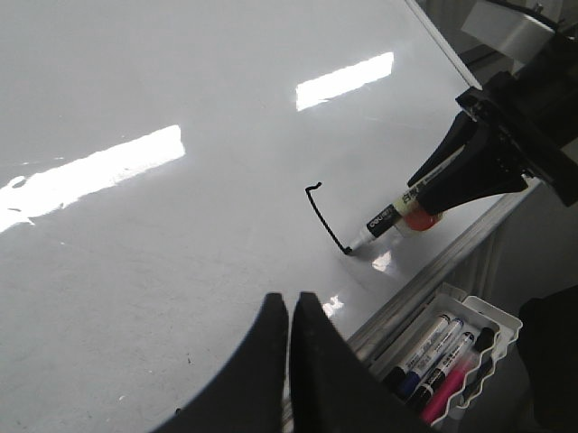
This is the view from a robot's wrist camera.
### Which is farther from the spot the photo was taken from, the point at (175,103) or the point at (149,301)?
The point at (175,103).

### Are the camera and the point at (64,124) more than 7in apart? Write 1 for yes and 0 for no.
1

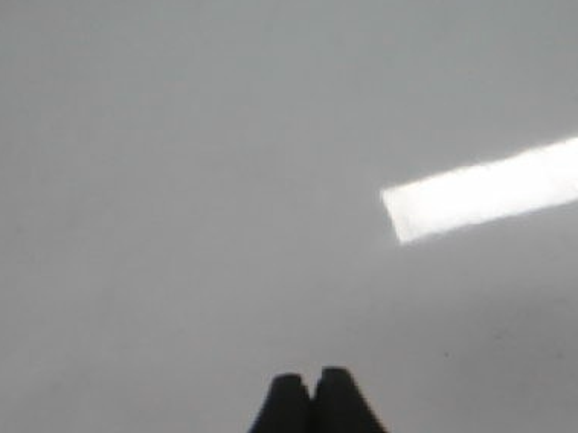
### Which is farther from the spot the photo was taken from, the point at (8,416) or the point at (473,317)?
The point at (8,416).

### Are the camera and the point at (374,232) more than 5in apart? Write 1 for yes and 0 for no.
1

